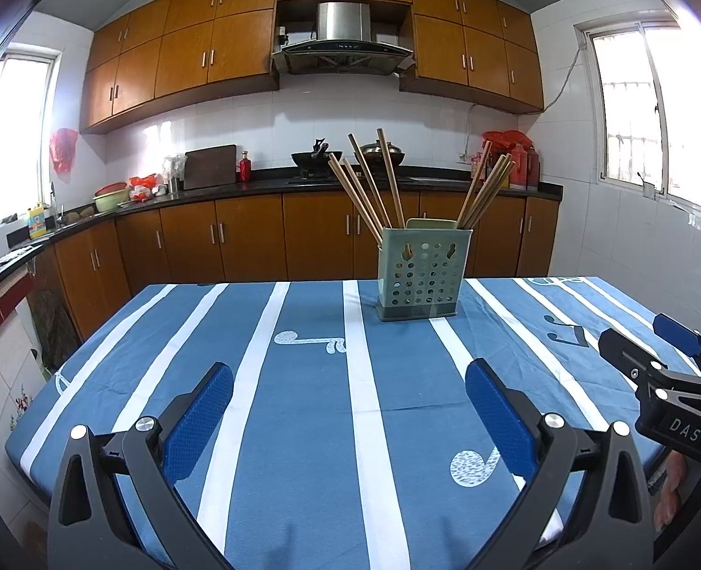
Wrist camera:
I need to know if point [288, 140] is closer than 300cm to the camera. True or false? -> True.
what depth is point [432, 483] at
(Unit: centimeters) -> 18.1cm.
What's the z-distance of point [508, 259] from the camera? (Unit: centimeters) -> 173.3cm.
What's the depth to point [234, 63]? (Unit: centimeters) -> 119.8cm.
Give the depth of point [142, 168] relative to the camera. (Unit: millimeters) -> 1662mm.
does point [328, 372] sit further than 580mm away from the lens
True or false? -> False.
